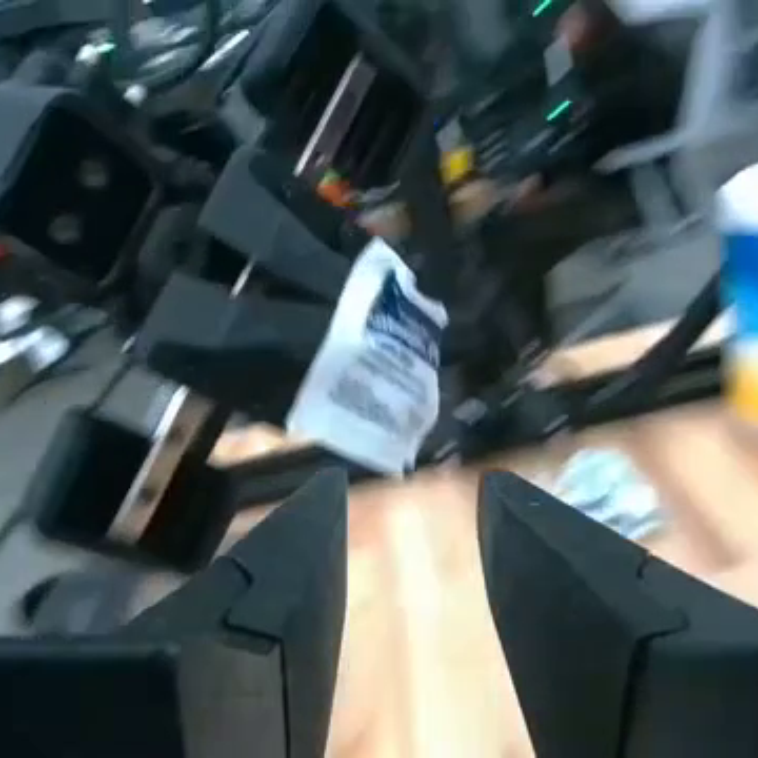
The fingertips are 30 cm off the work surface.
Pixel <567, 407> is 2 cm above the work surface.
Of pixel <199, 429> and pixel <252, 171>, pixel <252, 171> is higher.
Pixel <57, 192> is 36 cm above the work surface.
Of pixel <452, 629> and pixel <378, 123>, pixel <452, 629> is lower.
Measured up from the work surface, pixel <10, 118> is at 38 cm.
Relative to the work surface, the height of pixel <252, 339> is 31 cm.
